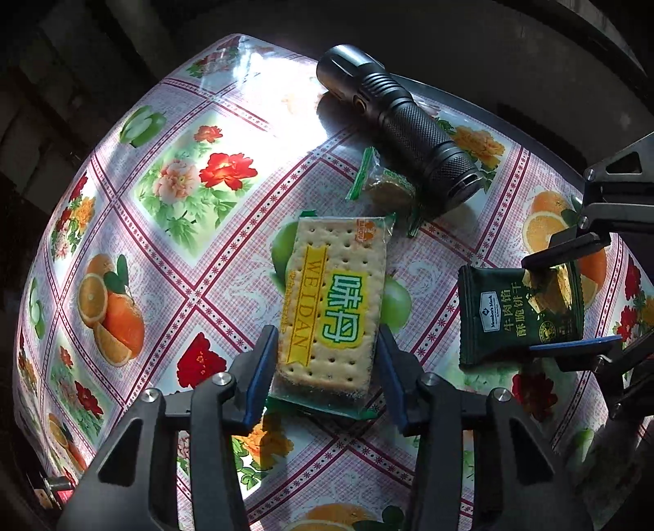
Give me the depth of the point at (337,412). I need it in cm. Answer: Estimated at 10.8 centimetres.
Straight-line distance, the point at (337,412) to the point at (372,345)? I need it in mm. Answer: The distance is about 39 millimetres.
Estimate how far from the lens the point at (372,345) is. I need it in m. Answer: The point at (372,345) sits about 0.107 metres away.
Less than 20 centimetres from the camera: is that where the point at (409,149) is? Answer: Yes.
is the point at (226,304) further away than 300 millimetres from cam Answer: No.
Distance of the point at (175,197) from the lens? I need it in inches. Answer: Looks like 5.8 inches.
